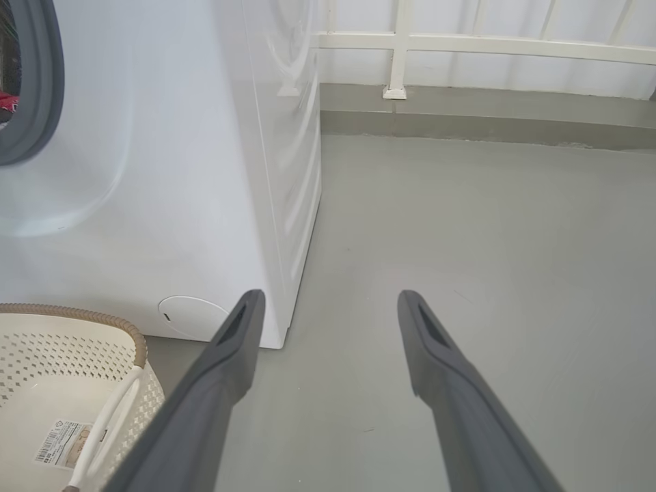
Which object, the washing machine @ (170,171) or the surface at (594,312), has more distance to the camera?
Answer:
Of the washing machine @ (170,171) and the surface at (594,312), the one with the larger depth is the surface at (594,312).
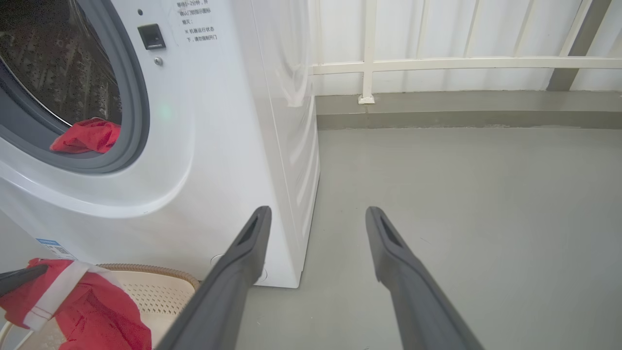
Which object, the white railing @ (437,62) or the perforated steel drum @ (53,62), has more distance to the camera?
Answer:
Of the white railing @ (437,62) and the perforated steel drum @ (53,62), the one with the larger depth is the white railing.
